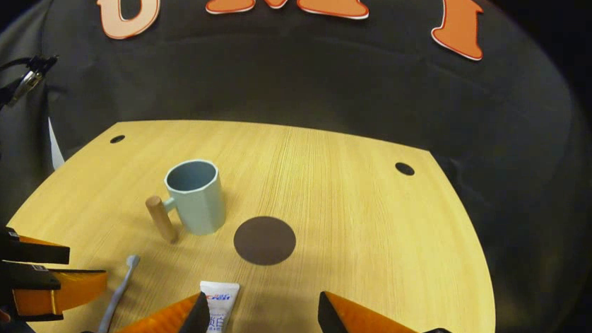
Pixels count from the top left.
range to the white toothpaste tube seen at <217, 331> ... 16.1 centimeters
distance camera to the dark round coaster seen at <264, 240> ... 29.3 centimeters
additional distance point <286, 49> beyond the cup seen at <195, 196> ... 24.0 centimeters
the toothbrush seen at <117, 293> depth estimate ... 18.0 centimeters
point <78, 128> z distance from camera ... 58.5 centimeters
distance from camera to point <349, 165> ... 47.7 centimeters
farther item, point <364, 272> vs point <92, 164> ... point <92, 164>
